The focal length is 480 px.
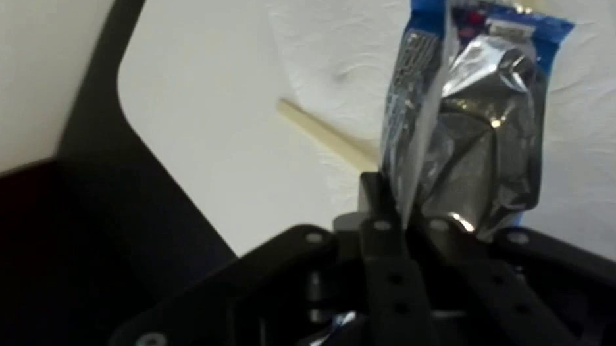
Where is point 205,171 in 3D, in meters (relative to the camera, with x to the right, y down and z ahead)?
(-0.085, -0.001, 0.397)

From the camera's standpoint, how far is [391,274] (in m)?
0.10

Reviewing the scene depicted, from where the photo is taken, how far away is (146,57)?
401mm

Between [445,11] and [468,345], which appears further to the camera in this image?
[445,11]

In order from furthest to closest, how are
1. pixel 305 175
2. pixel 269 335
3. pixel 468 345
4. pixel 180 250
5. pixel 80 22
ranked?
pixel 180 250 > pixel 80 22 > pixel 305 175 > pixel 269 335 > pixel 468 345

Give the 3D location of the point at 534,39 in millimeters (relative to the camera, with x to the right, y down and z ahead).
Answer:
(63, -37, 136)

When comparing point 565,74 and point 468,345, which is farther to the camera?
point 565,74

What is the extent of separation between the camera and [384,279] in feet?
0.32

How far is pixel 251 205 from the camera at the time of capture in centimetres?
37.9

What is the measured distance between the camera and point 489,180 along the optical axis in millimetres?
142

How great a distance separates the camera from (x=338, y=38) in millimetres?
298

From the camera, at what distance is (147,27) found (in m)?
0.39

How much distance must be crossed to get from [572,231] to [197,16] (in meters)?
0.28

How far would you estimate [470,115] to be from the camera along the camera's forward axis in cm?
13.8

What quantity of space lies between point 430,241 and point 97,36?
0.80m

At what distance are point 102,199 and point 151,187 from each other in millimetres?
154

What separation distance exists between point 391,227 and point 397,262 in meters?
0.03

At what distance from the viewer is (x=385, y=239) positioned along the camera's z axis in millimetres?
123

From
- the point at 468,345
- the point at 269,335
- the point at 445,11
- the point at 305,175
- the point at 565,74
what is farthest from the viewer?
the point at 305,175

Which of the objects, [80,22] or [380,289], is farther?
[80,22]

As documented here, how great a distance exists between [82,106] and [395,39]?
743mm

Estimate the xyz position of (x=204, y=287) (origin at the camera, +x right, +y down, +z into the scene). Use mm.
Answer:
(-22, 24, 101)

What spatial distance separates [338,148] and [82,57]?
64.8cm
